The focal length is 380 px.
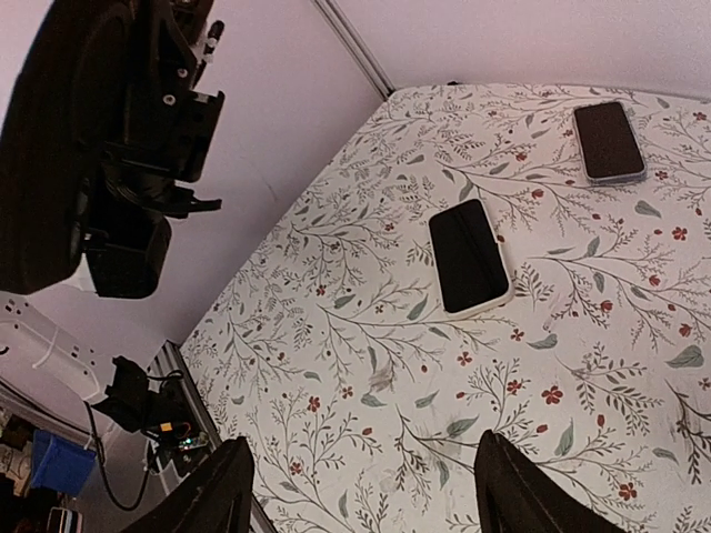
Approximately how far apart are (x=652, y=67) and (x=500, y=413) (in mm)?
487

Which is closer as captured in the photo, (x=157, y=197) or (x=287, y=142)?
(x=157, y=197)

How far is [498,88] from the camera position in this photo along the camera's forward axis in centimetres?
56.3

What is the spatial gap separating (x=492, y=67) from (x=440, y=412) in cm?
56.5

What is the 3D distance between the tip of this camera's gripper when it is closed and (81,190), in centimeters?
11.8

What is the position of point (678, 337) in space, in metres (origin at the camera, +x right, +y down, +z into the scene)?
(0.263, 0.059, 0.229)

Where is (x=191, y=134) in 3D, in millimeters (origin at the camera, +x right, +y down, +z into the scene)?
(-91, -71, 186)

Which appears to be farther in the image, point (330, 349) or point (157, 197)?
point (330, 349)

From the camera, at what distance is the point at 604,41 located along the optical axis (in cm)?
38.2

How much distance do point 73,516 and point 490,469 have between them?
0.887 metres

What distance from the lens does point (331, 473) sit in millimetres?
341

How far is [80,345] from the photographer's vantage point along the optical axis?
38.3 cm

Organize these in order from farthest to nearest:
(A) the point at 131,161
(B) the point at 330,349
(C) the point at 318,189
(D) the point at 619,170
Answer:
(C) the point at 318,189
(B) the point at 330,349
(D) the point at 619,170
(A) the point at 131,161

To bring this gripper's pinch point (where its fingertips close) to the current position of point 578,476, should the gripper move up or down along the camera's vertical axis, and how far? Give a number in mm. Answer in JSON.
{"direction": "down", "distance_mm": 108}

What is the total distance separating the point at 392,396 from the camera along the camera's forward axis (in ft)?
1.180

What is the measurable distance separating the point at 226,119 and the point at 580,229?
612mm

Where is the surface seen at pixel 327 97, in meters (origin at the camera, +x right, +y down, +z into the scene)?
(-0.065, -0.360, 0.758)

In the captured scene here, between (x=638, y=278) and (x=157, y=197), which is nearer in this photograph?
(x=157, y=197)

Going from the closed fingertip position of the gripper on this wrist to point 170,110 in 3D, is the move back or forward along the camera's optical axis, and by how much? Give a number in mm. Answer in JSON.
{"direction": "forward", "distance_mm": 77}

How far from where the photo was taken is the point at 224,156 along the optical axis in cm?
66.9

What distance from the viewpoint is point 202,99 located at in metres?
0.198

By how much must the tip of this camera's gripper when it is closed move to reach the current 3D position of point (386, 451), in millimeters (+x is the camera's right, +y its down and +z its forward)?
(26, 123, 233)

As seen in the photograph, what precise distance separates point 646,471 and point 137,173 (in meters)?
0.402

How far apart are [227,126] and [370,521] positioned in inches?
26.15

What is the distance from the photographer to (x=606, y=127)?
37.4 cm

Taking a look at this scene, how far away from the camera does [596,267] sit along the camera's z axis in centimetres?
31.0

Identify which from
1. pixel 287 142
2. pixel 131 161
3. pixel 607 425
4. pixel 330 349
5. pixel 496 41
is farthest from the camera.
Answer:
pixel 287 142
